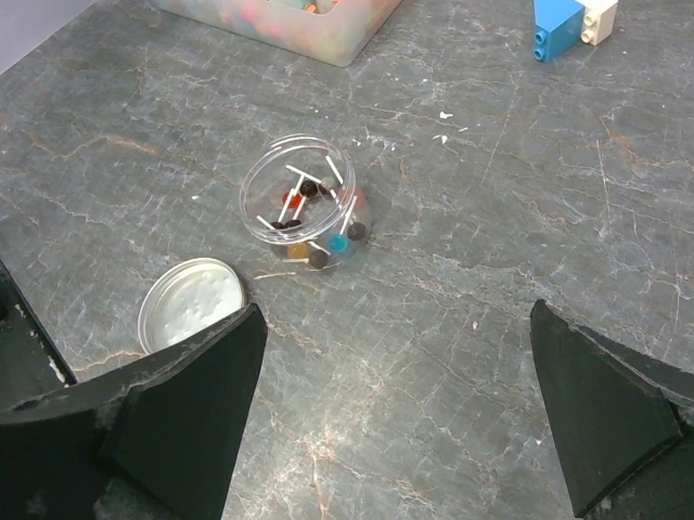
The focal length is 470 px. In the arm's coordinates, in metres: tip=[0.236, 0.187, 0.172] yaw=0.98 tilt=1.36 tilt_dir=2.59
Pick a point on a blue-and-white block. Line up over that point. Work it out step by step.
Blue-and-white block: pixel (554, 29)
Where the gripper would land: (448, 404)
Offset right in the picture ≈ 0.100 m
Offset up in the picture ≈ 0.278 m
Picture right, in the arm's axes = (cos(yaw), sin(yaw)) = (cos(0.98), sin(0.98)) = (0.557, 0.830)
Picture up, in the arm's axes = (-sin(yaw), cos(yaw)) = (-0.830, 0.557)
Move = offset right × picture right + offset up × picture up = 0.100 × (0.557, 0.830) + 0.278 × (-0.830, 0.557) = (-0.175, 0.238) m
Goal = tip + move = (0.236, 0.187) + (-0.175, 0.238) = (0.061, 0.425) m
Distance to move = √((-0.175)² + 0.238²) = 0.295 m
Lined up already (within 0.02 m)? 0.295 ≥ 0.02, so no
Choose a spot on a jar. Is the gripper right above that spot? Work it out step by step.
Jar: pixel (299, 170)
Where the gripper would land: (448, 404)
Offset right in the picture ≈ -0.103 m
Offset up in the picture ≈ 0.171 m
Picture right, in the arm's axes = (cos(yaw), sin(yaw)) = (cos(0.98), sin(0.98)) = (0.557, 0.830)
Picture up, in the arm's axes = (-sin(yaw), cos(yaw)) = (-0.830, 0.557)
Move = offset right × picture right + offset up × picture up = -0.103 × (0.557, 0.830) + 0.171 × (-0.830, 0.557) = (-0.199, 0.010) m
Goal = tip + move = (0.236, 0.187) + (-0.199, 0.010) = (0.037, 0.197) m
Distance to move = √((-0.199)² + 0.010²) = 0.199 m
Lined up (within 0.02 m)? 0.199 ≥ 0.02, so no
